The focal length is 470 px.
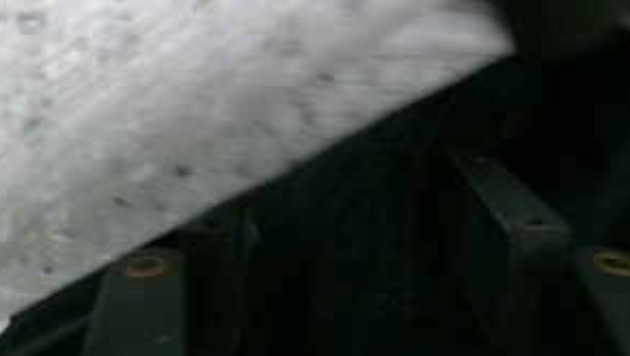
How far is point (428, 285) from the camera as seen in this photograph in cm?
10.3

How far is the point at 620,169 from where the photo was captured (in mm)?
141

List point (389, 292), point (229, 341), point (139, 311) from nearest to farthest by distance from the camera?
point (139, 311), point (229, 341), point (389, 292)

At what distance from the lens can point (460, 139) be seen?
4.53 inches

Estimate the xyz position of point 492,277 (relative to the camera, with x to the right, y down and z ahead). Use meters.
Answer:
(0.030, 0.017, 0.080)

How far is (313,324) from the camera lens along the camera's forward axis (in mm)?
115

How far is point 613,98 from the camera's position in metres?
0.149

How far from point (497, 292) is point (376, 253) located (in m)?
0.035

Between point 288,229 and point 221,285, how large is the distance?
5.0cm

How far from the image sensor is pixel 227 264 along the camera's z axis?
0.252ft

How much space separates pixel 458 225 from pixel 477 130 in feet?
0.107

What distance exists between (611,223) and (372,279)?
0.081 meters

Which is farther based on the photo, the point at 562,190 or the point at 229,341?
the point at 562,190

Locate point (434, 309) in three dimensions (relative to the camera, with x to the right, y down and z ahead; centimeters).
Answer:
(2.6, 2.8, 10.2)

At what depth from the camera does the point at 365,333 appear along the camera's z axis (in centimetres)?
10.8

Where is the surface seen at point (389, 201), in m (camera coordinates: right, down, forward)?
(0.017, 0.005, 0.111)

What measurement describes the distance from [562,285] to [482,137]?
2.10 inches

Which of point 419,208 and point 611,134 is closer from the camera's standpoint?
point 419,208

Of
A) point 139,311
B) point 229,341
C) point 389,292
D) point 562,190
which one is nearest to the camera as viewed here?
point 139,311

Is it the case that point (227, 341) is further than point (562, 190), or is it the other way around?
point (562, 190)

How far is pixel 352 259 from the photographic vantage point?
0.112 meters

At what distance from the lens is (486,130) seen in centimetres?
11.7
